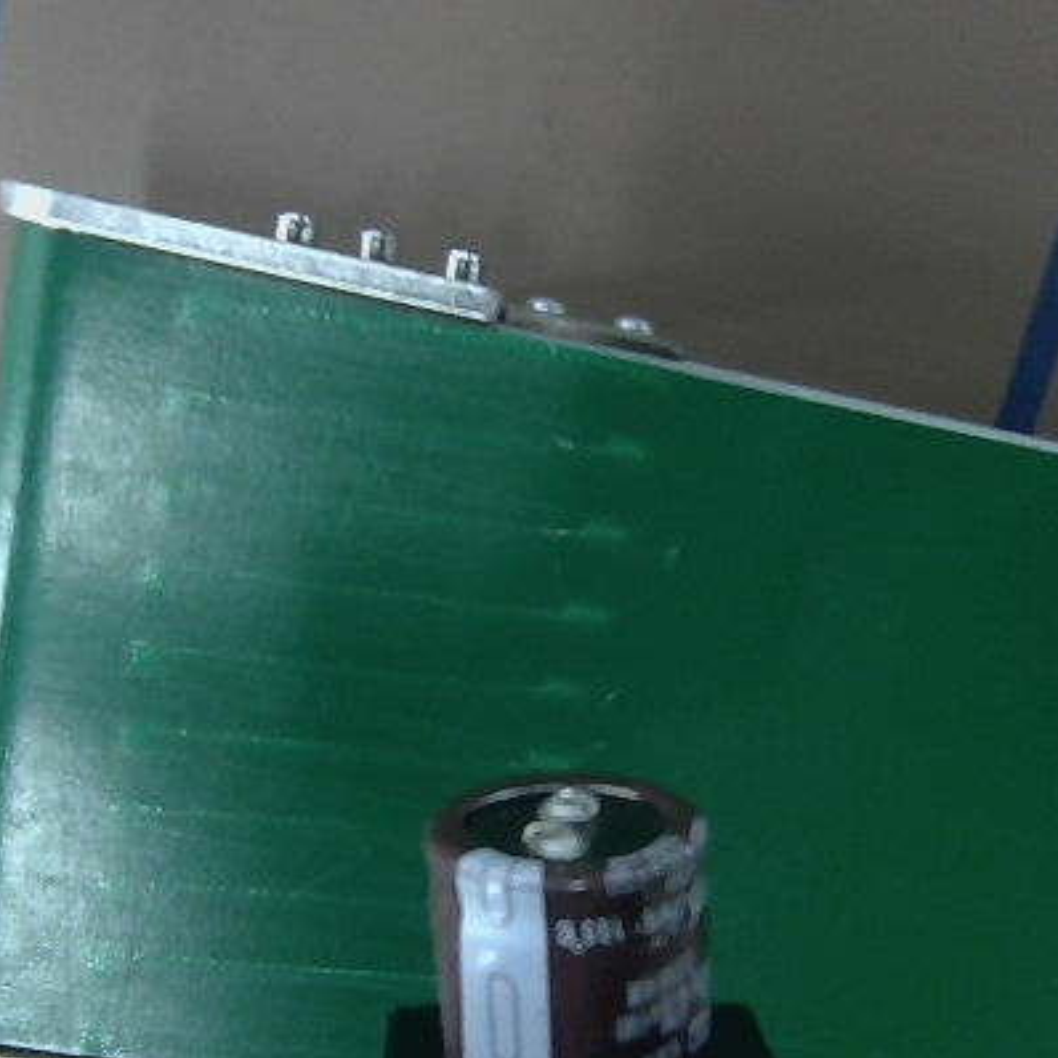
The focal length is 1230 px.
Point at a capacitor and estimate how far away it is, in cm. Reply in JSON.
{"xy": [575, 984], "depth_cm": 13.0}
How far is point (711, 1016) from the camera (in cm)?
15.1
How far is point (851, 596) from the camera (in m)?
0.229
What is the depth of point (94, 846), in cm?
22.6
